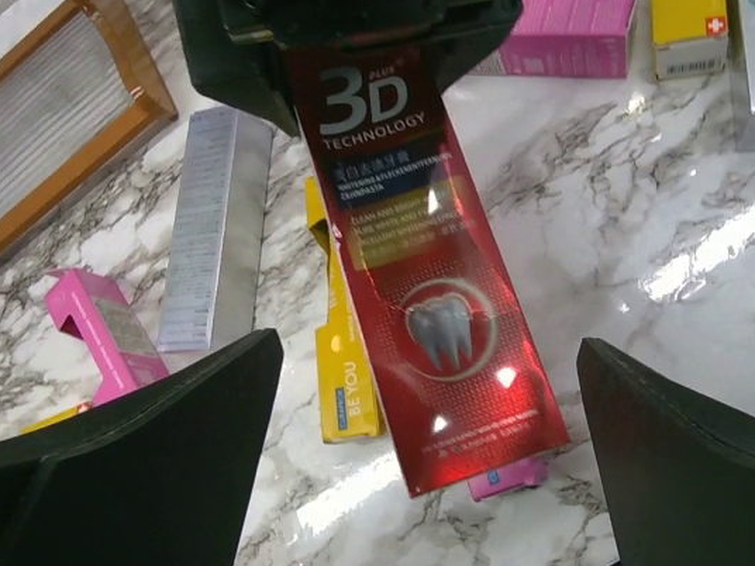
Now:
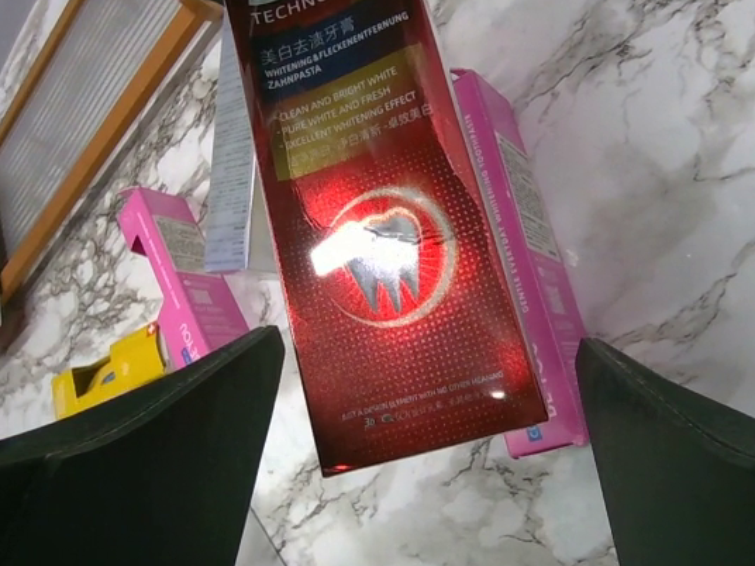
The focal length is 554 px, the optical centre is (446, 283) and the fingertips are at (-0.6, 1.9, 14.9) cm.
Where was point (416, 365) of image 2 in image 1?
[474, 408]
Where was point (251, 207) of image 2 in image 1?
[216, 293]
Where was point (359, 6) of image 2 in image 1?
[412, 144]
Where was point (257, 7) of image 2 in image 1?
[326, 136]
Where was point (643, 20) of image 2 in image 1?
[553, 170]
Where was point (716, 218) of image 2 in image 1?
[611, 314]
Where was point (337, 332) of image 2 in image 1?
[412, 386]
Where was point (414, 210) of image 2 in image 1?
[465, 295]
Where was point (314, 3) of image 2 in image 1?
[374, 138]
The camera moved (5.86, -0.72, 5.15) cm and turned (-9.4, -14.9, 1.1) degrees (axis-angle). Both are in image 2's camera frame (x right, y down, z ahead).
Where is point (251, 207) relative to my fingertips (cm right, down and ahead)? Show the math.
Same point in image 1: (216, 293)
Lens distortion: small
Without the rotation = (216, 293) rotated by (9.4, 14.9, -1.1) degrees = (370, 206)
Parallax in x = 370 − 251 = 119 px
Pixels from centre = 370 − 446 = -76 px
Depth = (focal length × move right − pixels from centre × move ahead) ÷ parallax = (554 × 5.86 − (-76) × 5.15) ÷ 119 = (3246.44 − (-391.4)) ÷ 119 = 3637.84 ÷ 119 = 30.6 cm
Right of the camera = (x − centre x) × depth ÷ focal length = (251 − 446) × 30.6 ÷ 554 = -10.8 cm
Down from the camera = (y − centre y) × depth ÷ focal length = (207 − 283) × 30.6 ÷ 554 = -4.2 cm
From the fingertips = (right, down, depth) − fingertips = (-10.8, -4.2, 30.6) − (-0.6, 1.9, 14.9) = (-10.2, -6.1, 15.7) cm
Between the fingers? no
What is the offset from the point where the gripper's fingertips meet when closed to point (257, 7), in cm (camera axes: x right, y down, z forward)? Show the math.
Same point in image 1: (326, 136)
Lens distortion: small
Without the rotation = (326, 136) rotated by (9.4, 14.9, -1.1) degrees = (466, 39)
Parallax in x = 466 − 257 = 209 px
Pixels from centre = 466 − 446 = 20 px
Depth = (focal length × move right − pixels from centre × move ahead) ÷ parallax = (554 × 5.86 − 20 × 5.15) ÷ 209 = (3246.44 − 103) ÷ 209 = 3143.44 ÷ 209 = 15.0 cm
Right of the camera = (x − centre x) × depth ÷ focal length = (257 − 446) × 15.0 ÷ 554 = -5.1 cm
Down from the camera = (y − centre y) × depth ÷ focal length = (7 − 283) × 15.0 ÷ 554 = -7.5 cm
From the fingertips = (right, down, depth) − fingertips = (-5.1, -7.5, 15.0) − (-0.6, 1.9, 14.9) = (-4.5, -9.4, 0.1) cm
Between the fingers? no
